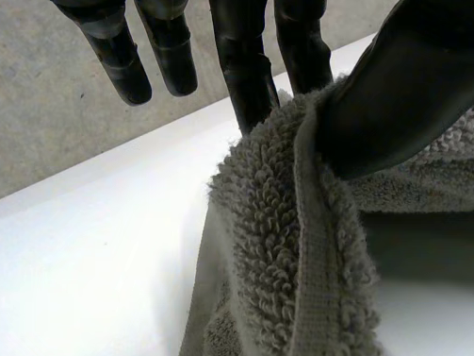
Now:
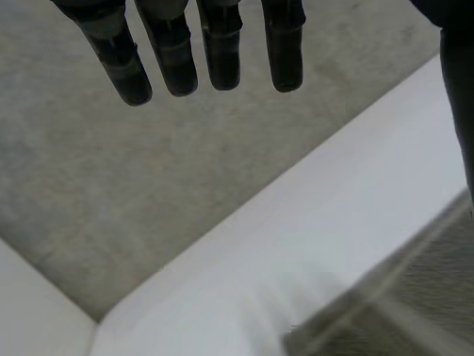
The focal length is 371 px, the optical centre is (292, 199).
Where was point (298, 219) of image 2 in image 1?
[131, 179]
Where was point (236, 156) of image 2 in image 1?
[94, 105]
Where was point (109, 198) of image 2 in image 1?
out of view
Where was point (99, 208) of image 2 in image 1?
out of view
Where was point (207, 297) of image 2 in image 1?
[13, 239]
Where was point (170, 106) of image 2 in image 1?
[21, 34]
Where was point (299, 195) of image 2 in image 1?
[144, 157]
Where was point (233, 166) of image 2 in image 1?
[89, 115]
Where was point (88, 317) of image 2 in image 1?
out of view
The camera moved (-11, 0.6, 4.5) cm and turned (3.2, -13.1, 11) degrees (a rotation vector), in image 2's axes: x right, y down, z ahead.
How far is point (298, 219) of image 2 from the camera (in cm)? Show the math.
Same point in image 1: (131, 179)
Lens distortion: small
Without the rotation = (131, 179) rotated by (-3.2, 13.1, -11) degrees = (225, 222)
Parallax in x = 225 - 298 = -73 px
Pixels from centre = 225 - 292 = -67 px
Depth = (focal length × move right - pixels from centre × move ahead) / parallax = (371 × (-11) - (-67) × 4.5) / (-73) = (-4081 - (-301.5)) / (-73) = -3779.5 / (-73) = 51.8 cm
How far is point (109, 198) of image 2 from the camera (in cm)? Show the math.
Same point in image 1: out of view, so can't triangulate
Depth ≈ 61.1 cm
